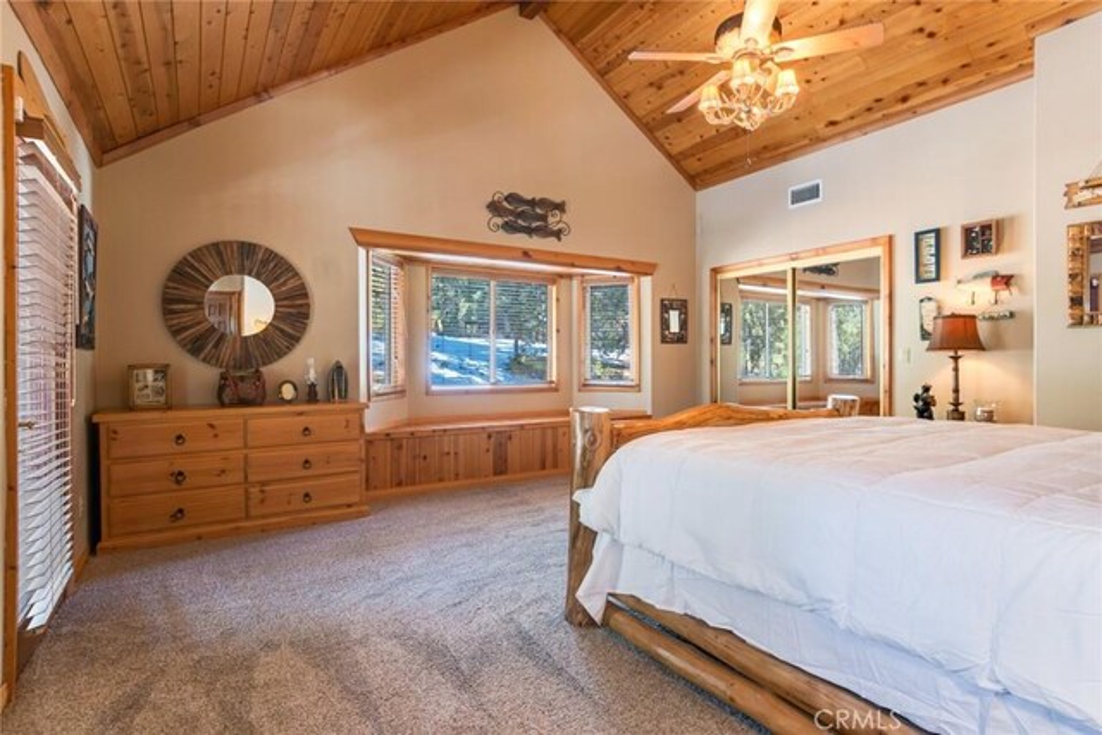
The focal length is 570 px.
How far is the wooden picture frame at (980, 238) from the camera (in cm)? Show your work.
Opposite edges: (980, 221), (980, 256)
True size ~ 25.2 cm
Apparent size = 256 - 221 = 35 px
Distance from the camera = focal length * true size / apparent size = 570 * 25.2 / 35 = 410.4 cm
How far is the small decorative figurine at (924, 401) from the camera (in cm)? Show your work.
Opposite edges: (924, 383), (924, 420)
True size ~ 27.2 cm
Apparent size = 420 - 383 = 37 px
Distance from the camera = focal length * true size / apparent size = 570 * 27.2 / 37 = 419.0 cm
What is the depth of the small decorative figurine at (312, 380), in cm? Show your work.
Opposite edges: (310, 358), (312, 402)
True size ~ 33.7 cm
Apparent size = sqrt((312 - 310)**2 + (402 - 358)**2) = 44 px
Distance from the camera = focal length * true size / apparent size = 570 * 33.7 / 44 = 436.6 cm
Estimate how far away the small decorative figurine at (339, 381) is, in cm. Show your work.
Opposite edges: (338, 359), (338, 401)
True size ~ 31.9 cm
Apparent size = 401 - 359 = 42 px
Distance from the camera = focal length * true size / apparent size = 570 * 31.9 / 42 = 432.9 cm
